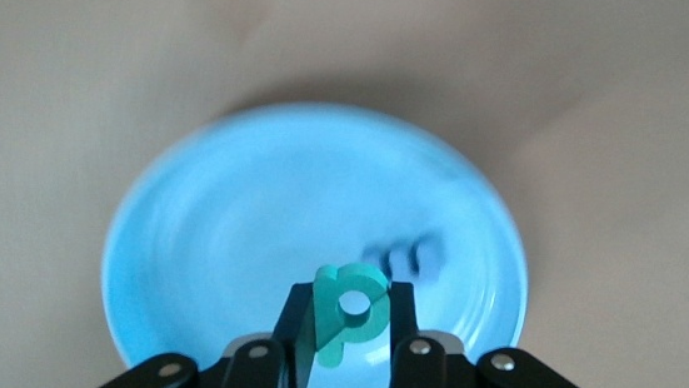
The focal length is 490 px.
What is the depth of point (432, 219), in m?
0.233
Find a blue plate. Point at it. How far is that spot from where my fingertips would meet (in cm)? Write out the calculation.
Where the fingertips would meet: at (352, 310), depth ≈ 16.4 cm
Blue plate: at (283, 190), depth ≈ 22.5 cm
Forward = object depth − fingertip depth = 22.5 − 16.4 = 6.1 cm
Right of the fingertips ≈ -3.6 cm
Down from the fingertips ≈ -3.3 cm
Distance = √(forward² + right² + down²) = √(6.1² + (-3.6)² + (-3.3)²) = 7.8 cm
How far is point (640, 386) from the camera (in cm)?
27.7
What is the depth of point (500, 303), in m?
0.238
